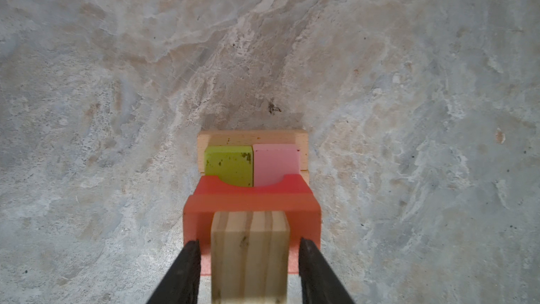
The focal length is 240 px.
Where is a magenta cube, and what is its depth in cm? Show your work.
Location: (276, 157)
Edges: (253, 165), (299, 164)
Size in the image = √((299 − 253)² + (165 − 164)²) = 46 px
Real size ≈ 2.8 cm
Distance = focal length × real size / size in the image = 240 × 2.8 / 46 = 14.6 cm
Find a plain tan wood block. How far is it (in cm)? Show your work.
Location: (250, 235)
Edges: (211, 259), (287, 259)
Size in the image = 287 − 211 = 76 px
Real size ≈ 2.7 cm
Distance = focal length × real size / size in the image = 240 × 2.7 / 76 = 8.5 cm
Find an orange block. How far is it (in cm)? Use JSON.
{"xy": [297, 201], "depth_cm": 10.9}
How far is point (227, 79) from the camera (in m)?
0.17
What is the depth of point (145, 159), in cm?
17.2
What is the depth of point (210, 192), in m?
0.12
